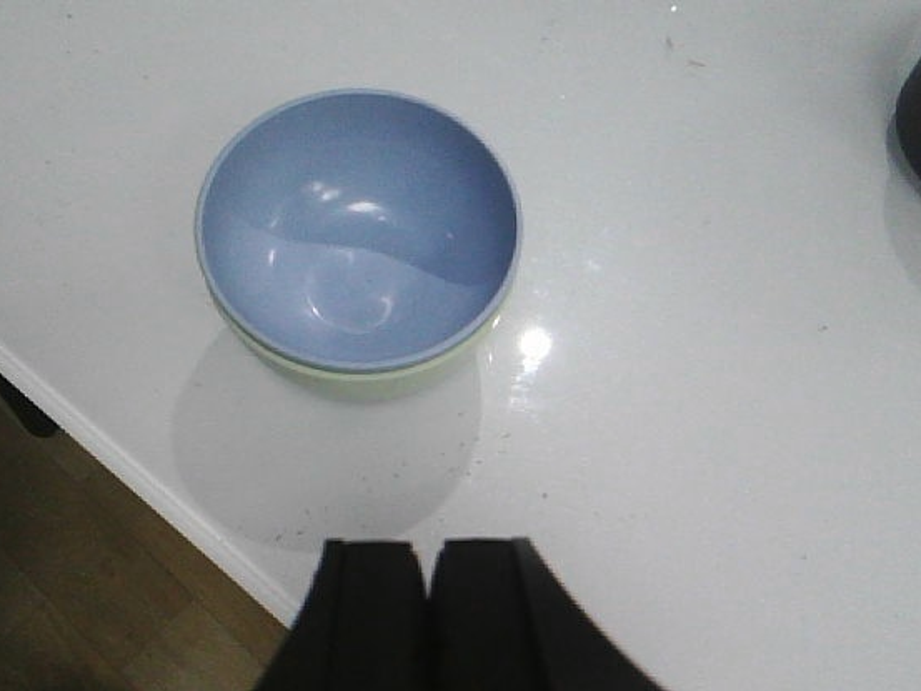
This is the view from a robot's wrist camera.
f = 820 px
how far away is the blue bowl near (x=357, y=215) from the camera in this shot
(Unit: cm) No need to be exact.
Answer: 40 cm
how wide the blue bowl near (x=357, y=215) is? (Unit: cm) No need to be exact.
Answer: 13 cm
